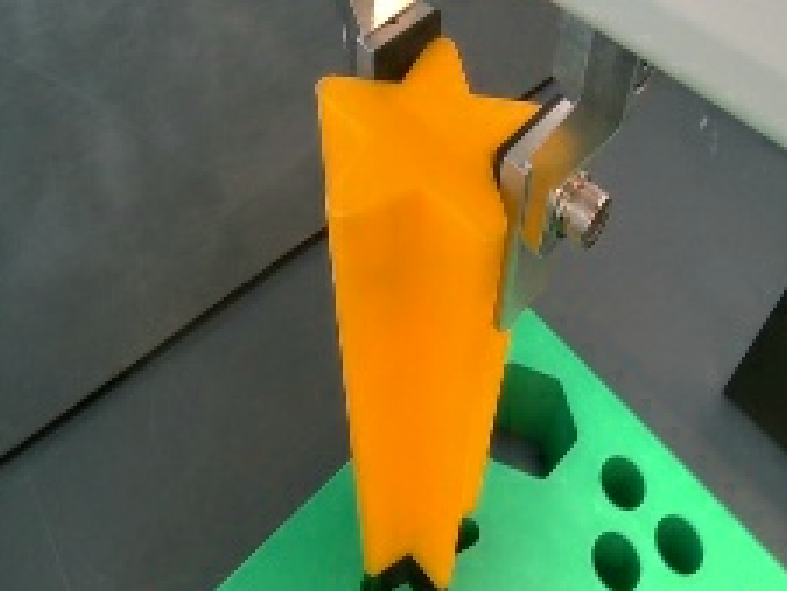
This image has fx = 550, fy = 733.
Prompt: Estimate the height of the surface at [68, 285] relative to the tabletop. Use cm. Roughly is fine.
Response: Approx. 4 cm

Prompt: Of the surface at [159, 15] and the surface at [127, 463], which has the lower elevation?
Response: The surface at [127, 463]

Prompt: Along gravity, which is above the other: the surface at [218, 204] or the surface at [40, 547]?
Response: The surface at [218, 204]

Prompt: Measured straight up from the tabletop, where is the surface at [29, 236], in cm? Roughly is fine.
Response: Approx. 6 cm

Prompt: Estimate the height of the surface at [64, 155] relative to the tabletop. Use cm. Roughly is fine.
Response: Approx. 8 cm

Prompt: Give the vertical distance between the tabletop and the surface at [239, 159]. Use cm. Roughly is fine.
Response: Approx. 5 cm

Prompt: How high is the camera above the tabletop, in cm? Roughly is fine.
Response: Approx. 28 cm

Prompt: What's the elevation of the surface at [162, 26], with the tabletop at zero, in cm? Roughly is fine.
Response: Approx. 11 cm

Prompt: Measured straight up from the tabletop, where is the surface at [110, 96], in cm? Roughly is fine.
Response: Approx. 9 cm

